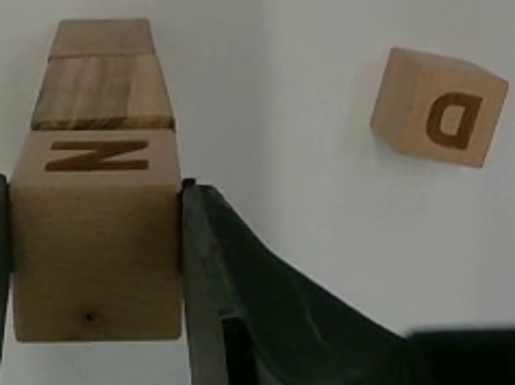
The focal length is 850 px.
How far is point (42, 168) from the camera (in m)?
0.151
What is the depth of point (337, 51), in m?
0.291
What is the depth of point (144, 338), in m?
0.150
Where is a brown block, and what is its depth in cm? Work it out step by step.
Pixel: (94, 194)
Opposite edges: (96, 133), (96, 340)
Size in pixels = 340 - 133 = 207 px
Physical size ≈ 3.8 cm
Depth = focal length × physical size / size in pixels = 850 × 3.8 / 207 = 15.6 cm
